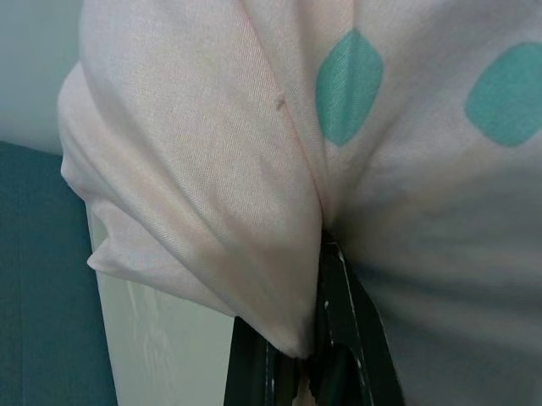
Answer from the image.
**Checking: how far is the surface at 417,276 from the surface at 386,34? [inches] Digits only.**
2.1

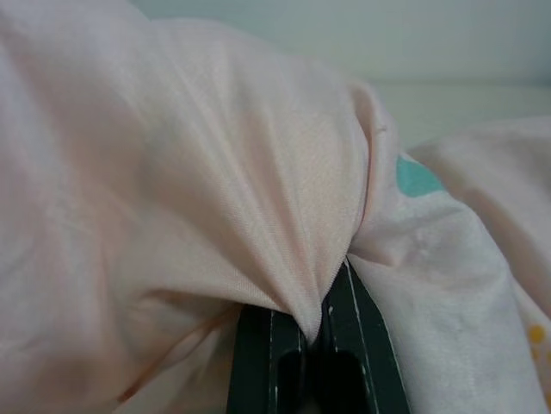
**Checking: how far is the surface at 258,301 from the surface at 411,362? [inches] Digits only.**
1.4

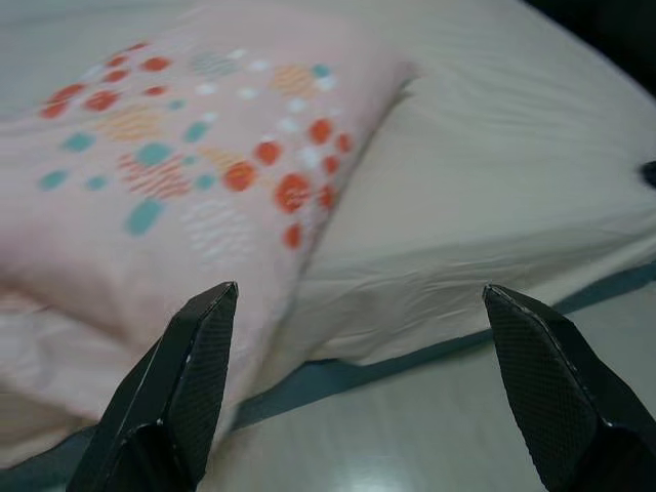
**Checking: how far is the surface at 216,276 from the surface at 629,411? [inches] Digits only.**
12.8

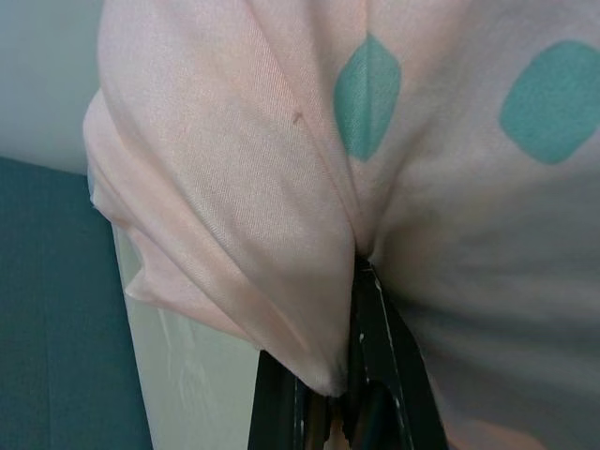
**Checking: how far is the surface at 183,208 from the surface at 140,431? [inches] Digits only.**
20.8

